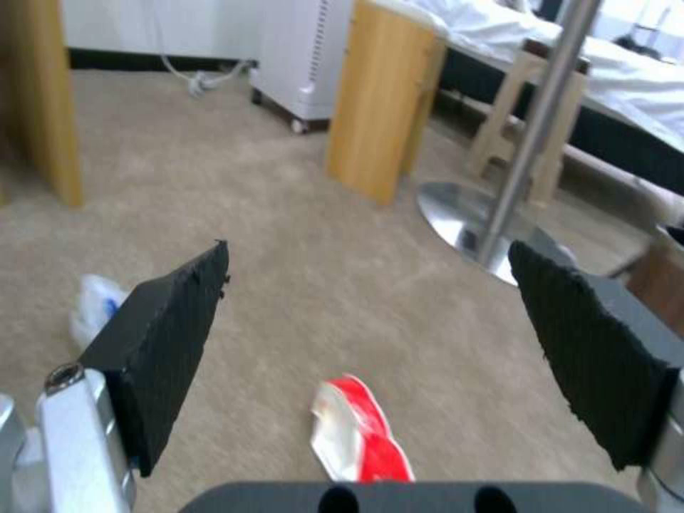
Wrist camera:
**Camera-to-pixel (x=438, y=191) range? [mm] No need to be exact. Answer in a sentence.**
It's 1241 millimetres away.

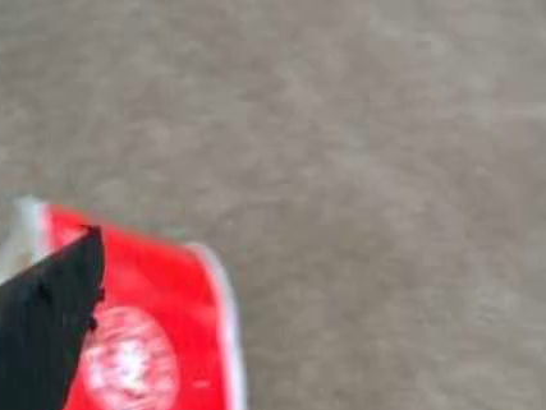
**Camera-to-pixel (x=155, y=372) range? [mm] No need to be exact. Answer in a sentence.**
It's 234 millimetres away.

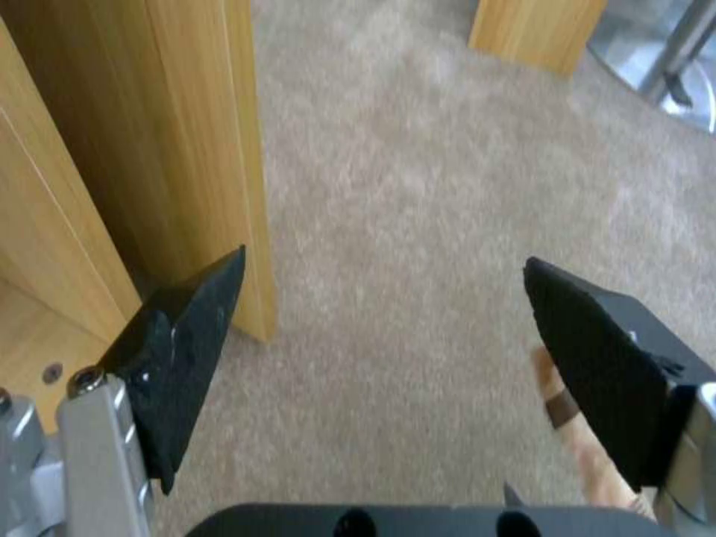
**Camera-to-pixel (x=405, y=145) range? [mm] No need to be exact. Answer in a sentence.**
It's 619 millimetres away.

